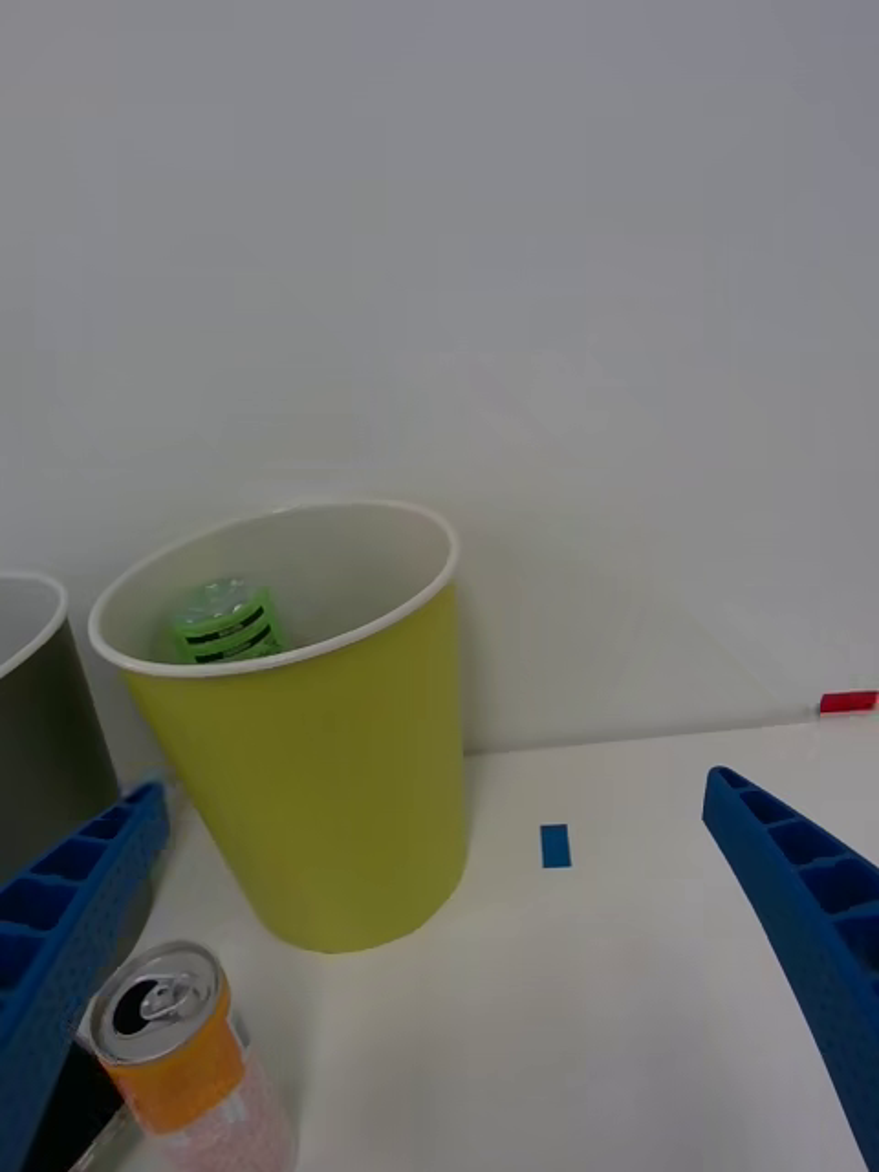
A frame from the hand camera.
> is the light green bin seen at column 339, row 806 narrow enough for a gripper opening of 30 centimeters?
1. Yes 2. No
1.
> For reaching the green bottle, does the light green bin seen at column 339, row 806 go up or down in the picture?
1. up 2. down
1.
